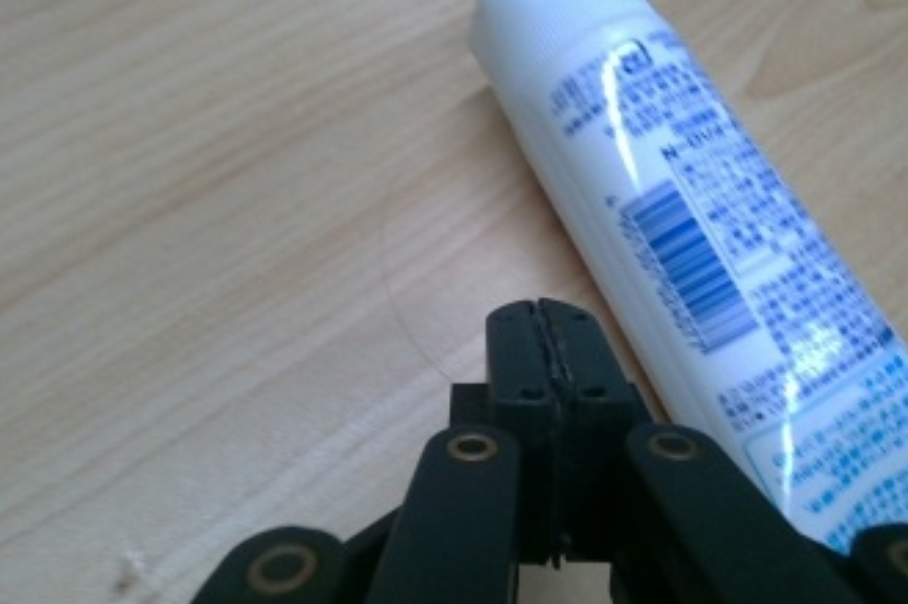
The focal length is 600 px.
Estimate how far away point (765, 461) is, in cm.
11.1
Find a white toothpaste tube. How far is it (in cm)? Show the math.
Location: (729, 263)
Endpoints: (643, 362), (818, 228)
Span in pixels = √((818 - 643)² + (362 - 228)²) = 220 px
Physical span ≈ 4.3 cm
Depth = focal length · physical span / span in pixels = 600 · 4.3 / 220 = 11.7 cm
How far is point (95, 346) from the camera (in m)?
0.13
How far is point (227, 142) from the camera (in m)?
0.15
